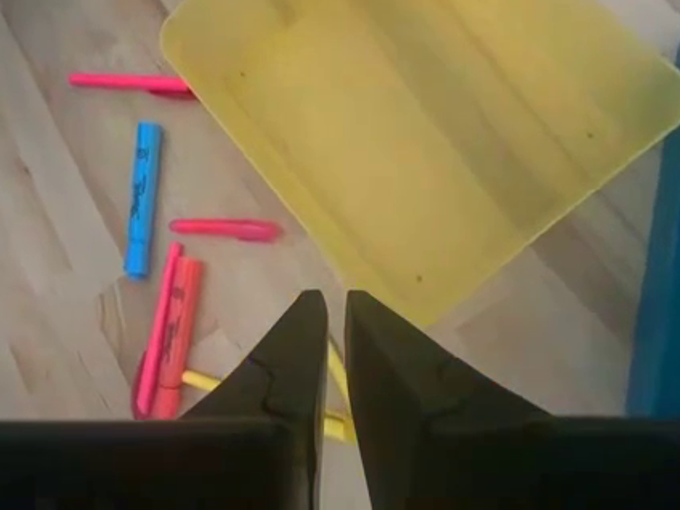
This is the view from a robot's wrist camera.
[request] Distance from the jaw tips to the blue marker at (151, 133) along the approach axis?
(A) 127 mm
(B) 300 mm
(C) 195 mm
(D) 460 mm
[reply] B
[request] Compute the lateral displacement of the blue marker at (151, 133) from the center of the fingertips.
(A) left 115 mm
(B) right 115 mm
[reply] A
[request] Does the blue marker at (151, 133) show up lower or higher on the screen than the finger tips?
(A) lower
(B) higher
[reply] B
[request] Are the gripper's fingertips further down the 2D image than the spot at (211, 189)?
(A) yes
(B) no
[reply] A
